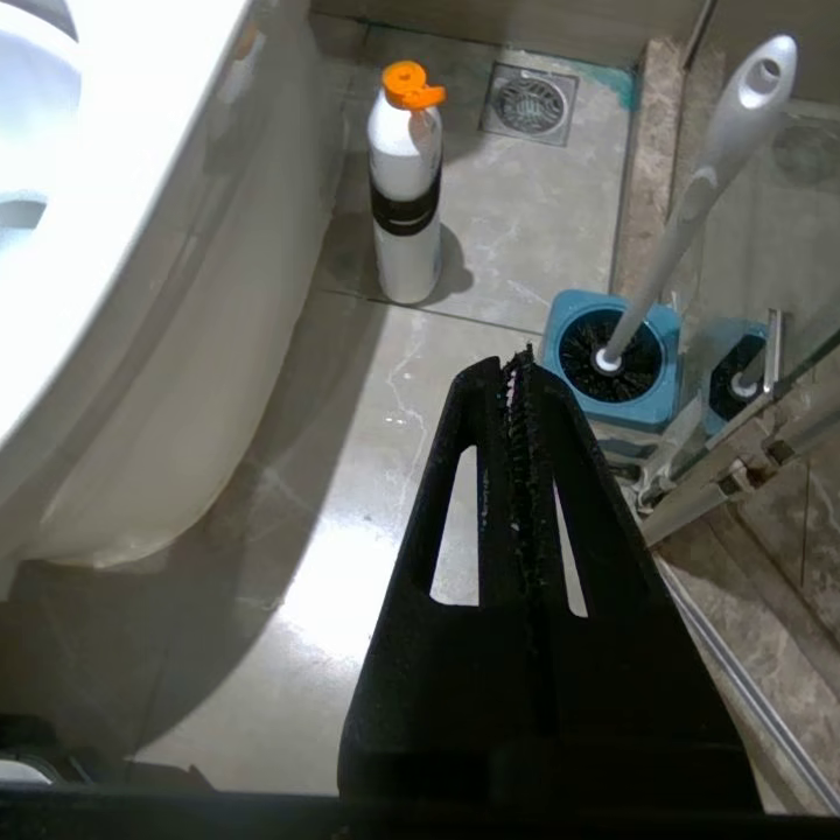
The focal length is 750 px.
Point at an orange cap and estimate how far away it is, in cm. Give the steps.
Location: (411, 95)
Endpoints: (387, 67), (429, 107)
Span in the image = sqrt((429 - 387)**2 + (107 - 67)**2) = 58 px
True span ~ 4.0 cm
Depth = focal length * true span / span in the image = 750 * 4.0 / 58 = 51.7 cm
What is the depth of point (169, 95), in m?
0.352
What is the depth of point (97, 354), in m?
0.337
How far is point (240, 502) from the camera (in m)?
0.687
